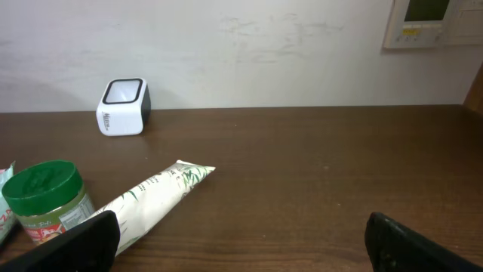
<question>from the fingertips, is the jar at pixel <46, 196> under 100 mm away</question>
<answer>No</answer>
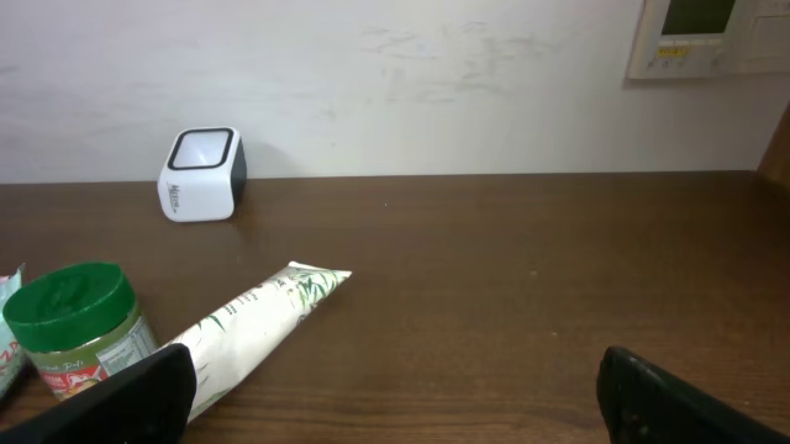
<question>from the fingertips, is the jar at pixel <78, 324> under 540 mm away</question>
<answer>Yes</answer>
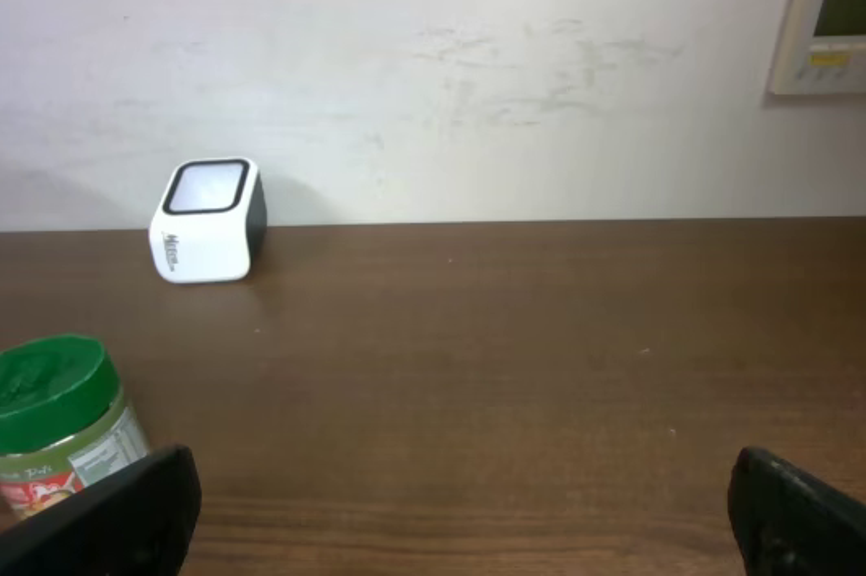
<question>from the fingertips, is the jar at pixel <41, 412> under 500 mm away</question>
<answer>Yes</answer>
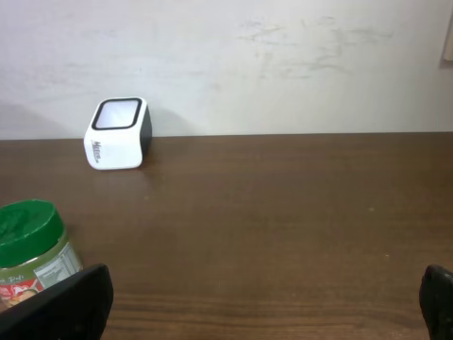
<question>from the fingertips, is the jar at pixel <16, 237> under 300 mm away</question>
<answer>Yes</answer>
